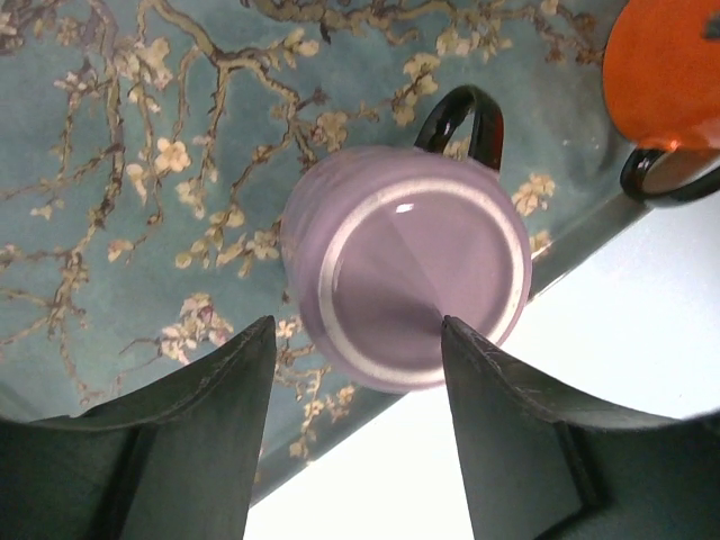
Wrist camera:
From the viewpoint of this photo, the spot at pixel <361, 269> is 5.5 inches away.
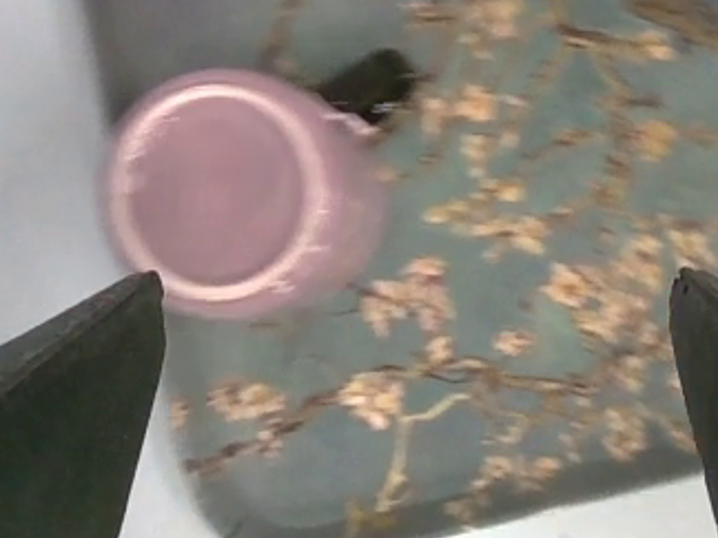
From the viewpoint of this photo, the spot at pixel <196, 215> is 11.3 inches away.
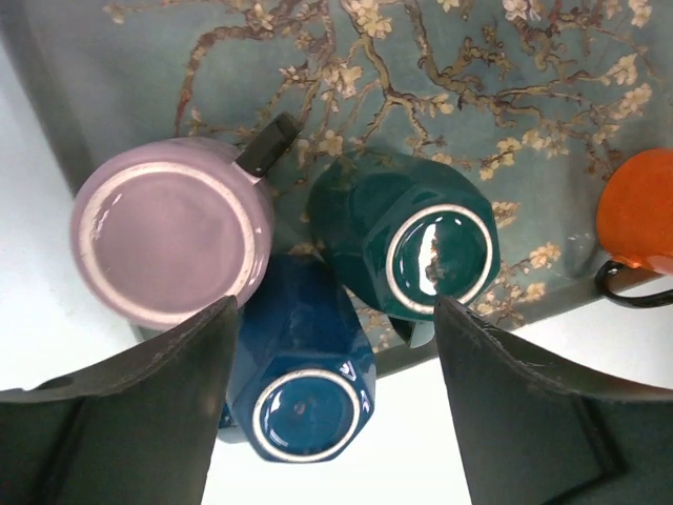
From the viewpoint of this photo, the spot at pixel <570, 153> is 11.5 inches away.
